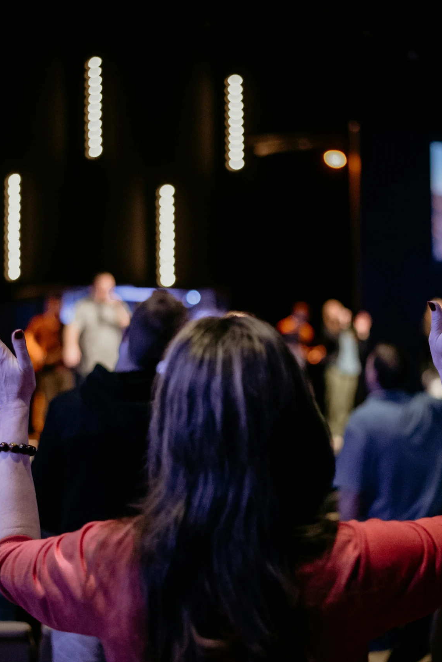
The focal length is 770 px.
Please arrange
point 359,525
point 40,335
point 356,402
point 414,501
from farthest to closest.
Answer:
point 356,402 > point 40,335 > point 414,501 > point 359,525

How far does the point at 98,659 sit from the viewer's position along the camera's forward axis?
211 cm

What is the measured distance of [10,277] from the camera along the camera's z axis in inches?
363

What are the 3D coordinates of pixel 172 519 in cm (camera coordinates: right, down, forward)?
(-6, 23, 95)

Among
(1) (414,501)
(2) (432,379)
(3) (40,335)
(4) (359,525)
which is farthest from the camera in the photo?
(3) (40,335)

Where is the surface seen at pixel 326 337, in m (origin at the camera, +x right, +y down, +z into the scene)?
(1.50, 0.10, 10.93)

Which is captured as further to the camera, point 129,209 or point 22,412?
point 129,209

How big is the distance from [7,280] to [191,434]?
28.5ft

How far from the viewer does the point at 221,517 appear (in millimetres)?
950

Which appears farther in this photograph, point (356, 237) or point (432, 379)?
point (356, 237)

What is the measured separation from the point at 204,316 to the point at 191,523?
300 mm

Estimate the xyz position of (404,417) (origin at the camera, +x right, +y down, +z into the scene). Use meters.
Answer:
(0.74, 0.35, 3.09)

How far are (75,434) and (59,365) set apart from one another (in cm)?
646

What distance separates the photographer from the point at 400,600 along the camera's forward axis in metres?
0.99

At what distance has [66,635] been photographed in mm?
2169

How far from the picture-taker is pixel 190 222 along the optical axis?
9944 mm

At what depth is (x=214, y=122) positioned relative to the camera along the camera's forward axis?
10128mm

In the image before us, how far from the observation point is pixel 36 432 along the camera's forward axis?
28.4 ft

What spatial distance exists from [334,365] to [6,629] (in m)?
8.44

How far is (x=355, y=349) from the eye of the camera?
1000 cm

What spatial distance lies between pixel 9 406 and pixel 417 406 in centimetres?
228

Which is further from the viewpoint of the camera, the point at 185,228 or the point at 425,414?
the point at 185,228

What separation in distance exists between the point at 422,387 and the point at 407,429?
18.5 ft
